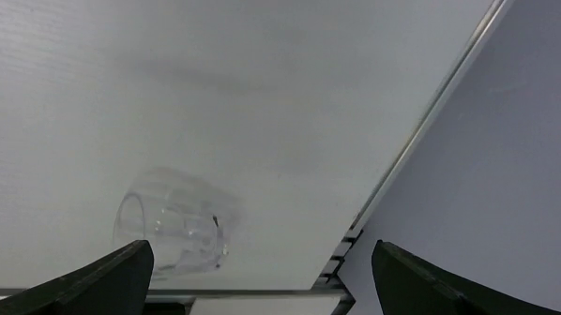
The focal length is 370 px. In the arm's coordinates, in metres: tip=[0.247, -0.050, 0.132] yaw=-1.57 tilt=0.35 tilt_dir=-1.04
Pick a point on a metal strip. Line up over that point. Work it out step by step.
Metal strip: at (489, 23)
Spot straight below the gripper: (203, 108)
Gap right in the image ~ 0.229 m
Gap up in the image ~ 0.030 m
Image right, in the arm's axes = (cos(yaw), sin(yaw)) = (cos(-1.57), sin(-1.57)) = (0.001, -1.000)
Image up, in the arm's axes = (-sin(yaw), cos(yaw)) = (1.000, 0.001)
Move = gap right * image right + gap up * image up = 0.229 * (0.001, -1.000) + 0.030 * (1.000, 0.001) = (0.030, -0.229) m
Target = tip + move = (0.247, -0.050) + (0.030, -0.229) = (0.277, -0.279) m
Length of the move = sqrt(0.030**2 + (-0.229)**2) = 0.231 m
Already lined up (within 0.02 m)? 0.231 >= 0.02, so no
